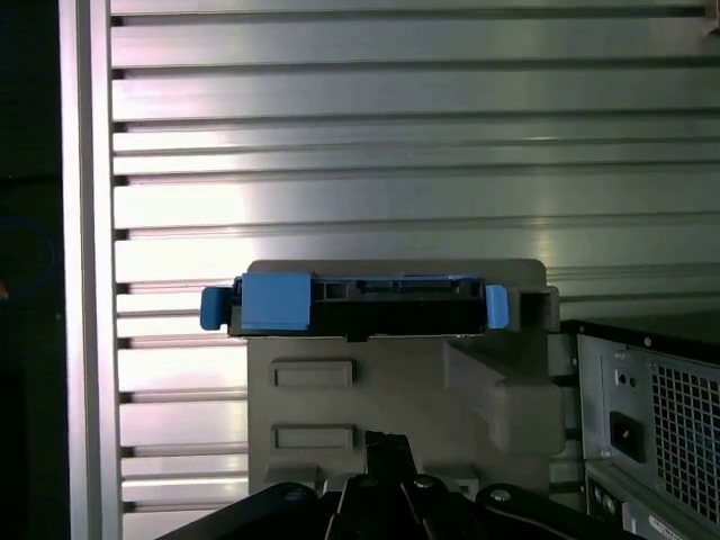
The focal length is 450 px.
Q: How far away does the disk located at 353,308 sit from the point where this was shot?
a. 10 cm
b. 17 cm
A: b
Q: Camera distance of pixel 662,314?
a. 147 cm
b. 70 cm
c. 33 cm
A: c
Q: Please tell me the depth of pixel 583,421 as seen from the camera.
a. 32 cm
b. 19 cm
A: a
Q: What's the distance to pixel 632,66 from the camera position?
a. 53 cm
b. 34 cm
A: b
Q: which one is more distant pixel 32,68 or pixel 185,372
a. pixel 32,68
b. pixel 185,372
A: a
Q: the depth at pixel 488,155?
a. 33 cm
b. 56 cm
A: a
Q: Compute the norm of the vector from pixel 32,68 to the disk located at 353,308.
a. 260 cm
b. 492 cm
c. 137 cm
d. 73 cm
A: c
